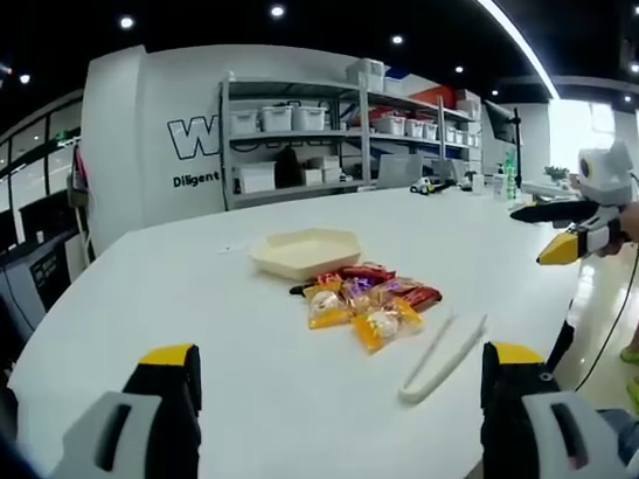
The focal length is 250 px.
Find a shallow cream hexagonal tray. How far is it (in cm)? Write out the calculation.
Position in the image: (306, 252)
Opposite edges: (255, 264), (360, 246)
Size in the image = sqrt((360 - 255)^2 + (264 - 246)^2) = 107 px
True size: about 19.6 cm
Distance = focal length * true size / size in the image = 250 * 19.6 / 107 = 45.8 cm
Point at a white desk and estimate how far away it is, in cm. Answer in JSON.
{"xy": [255, 361], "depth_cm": 21.7}
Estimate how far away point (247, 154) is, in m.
2.471
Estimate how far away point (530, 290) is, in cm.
29.5
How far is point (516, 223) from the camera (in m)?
0.659
